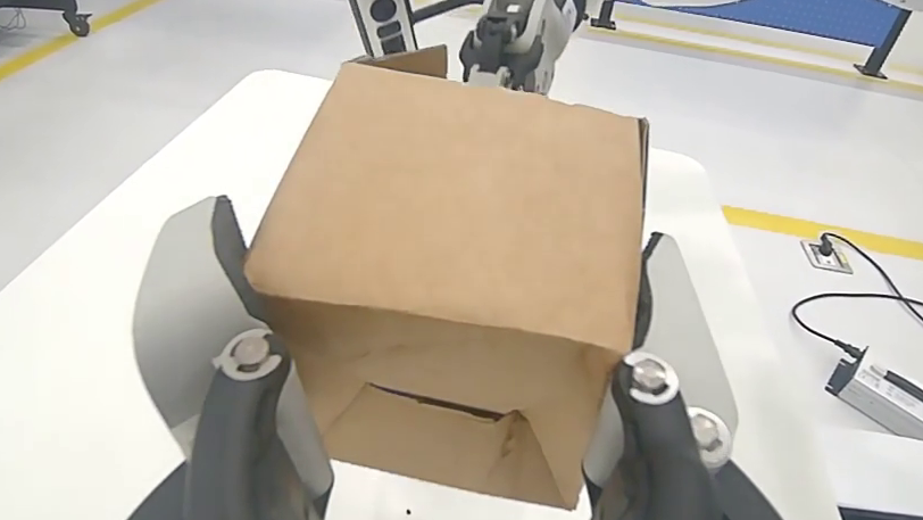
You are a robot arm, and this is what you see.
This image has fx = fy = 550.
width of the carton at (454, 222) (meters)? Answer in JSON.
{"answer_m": 0.075}
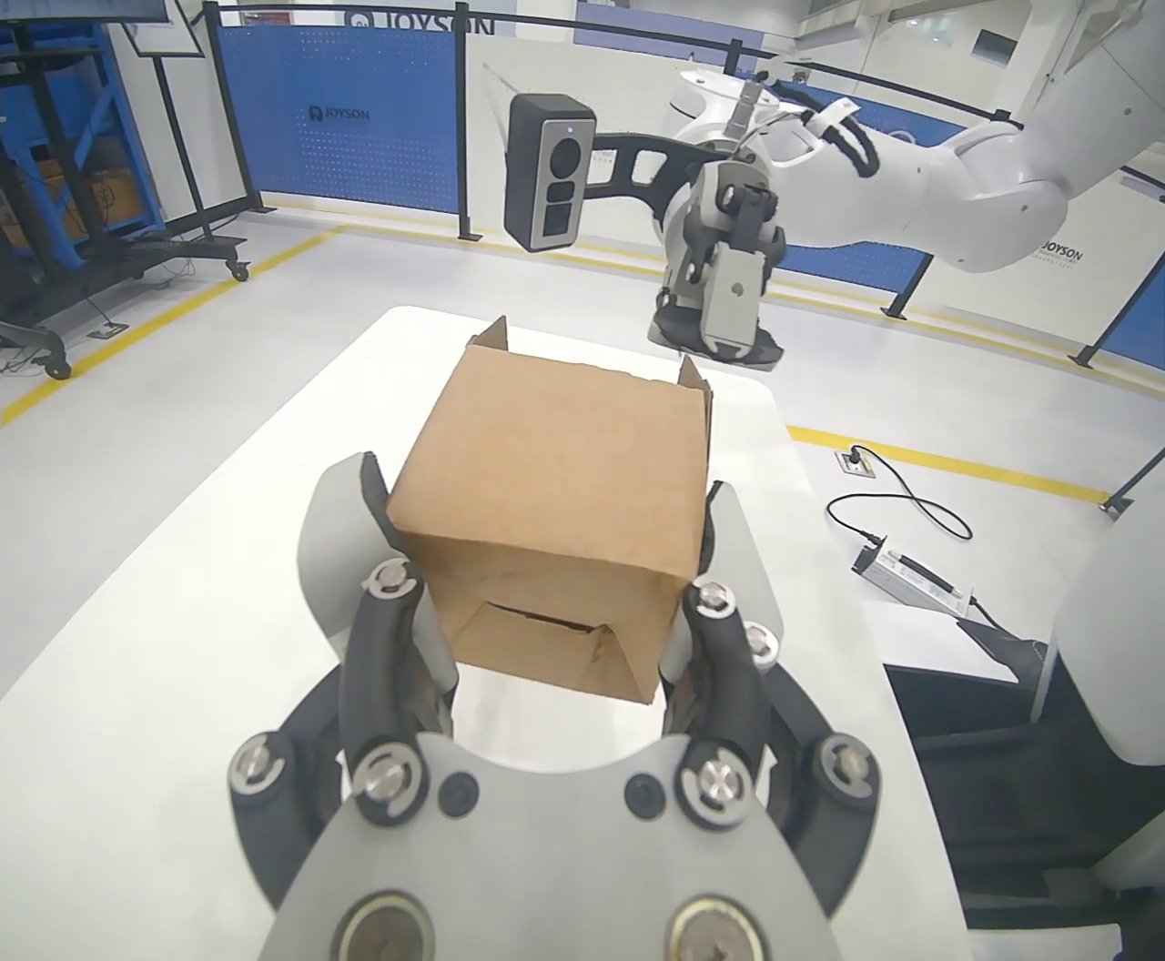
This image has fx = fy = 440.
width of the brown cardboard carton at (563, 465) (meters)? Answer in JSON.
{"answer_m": 0.076}
